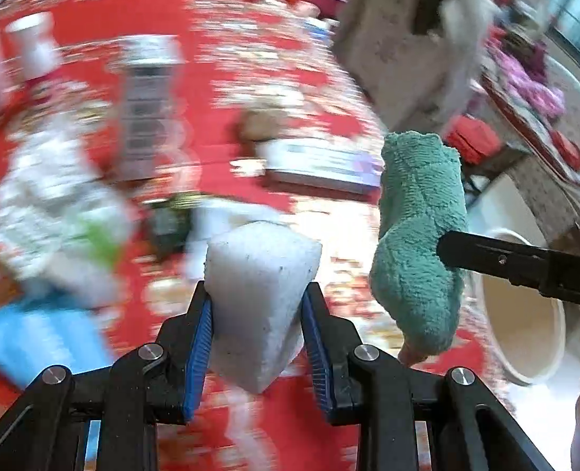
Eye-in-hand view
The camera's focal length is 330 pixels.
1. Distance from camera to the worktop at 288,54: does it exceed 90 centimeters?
no
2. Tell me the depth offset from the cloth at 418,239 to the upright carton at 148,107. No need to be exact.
4 centimeters
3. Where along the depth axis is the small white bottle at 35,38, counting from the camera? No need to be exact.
20 centimeters
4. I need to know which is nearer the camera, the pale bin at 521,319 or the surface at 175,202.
the surface at 175,202
